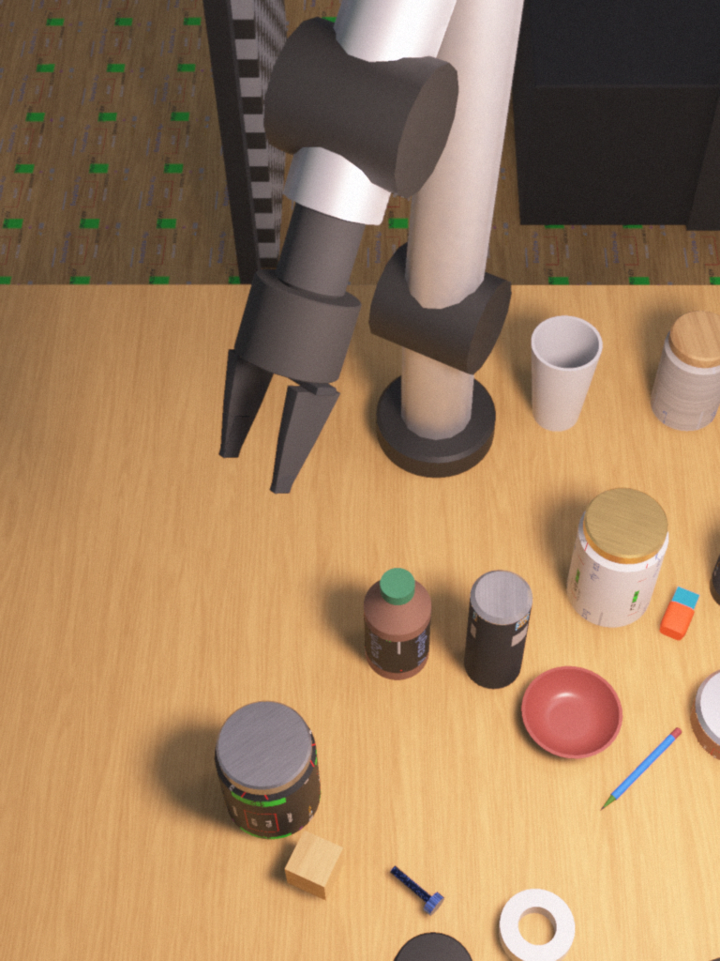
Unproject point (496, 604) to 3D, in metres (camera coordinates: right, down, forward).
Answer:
(0.115, 0.105, 1.196)

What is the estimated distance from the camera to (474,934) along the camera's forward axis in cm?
117.6

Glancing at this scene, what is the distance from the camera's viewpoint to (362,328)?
153.9 centimetres

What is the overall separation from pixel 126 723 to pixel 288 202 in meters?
1.830

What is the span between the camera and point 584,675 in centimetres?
128.2

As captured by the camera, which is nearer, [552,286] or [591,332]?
[591,332]

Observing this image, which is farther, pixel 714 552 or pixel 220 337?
pixel 220 337

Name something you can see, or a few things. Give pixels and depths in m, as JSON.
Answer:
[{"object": "bottle", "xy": [397, 625], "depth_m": 1.228}, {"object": "bowl", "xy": [572, 711], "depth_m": 1.281}]

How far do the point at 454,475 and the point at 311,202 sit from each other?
525 millimetres

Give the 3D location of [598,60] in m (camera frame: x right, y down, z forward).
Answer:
(0.440, -0.774, 2.617)

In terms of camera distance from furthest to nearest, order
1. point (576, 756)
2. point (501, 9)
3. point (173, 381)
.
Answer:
point (173, 381) → point (576, 756) → point (501, 9)

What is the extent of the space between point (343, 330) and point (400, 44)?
0.194 meters

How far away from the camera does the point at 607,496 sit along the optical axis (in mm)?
1259

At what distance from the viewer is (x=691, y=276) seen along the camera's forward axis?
280.1 centimetres

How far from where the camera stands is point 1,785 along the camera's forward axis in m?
1.256

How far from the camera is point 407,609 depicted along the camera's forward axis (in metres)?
1.224

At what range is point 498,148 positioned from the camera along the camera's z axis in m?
1.142

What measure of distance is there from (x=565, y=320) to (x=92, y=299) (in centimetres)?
52.9
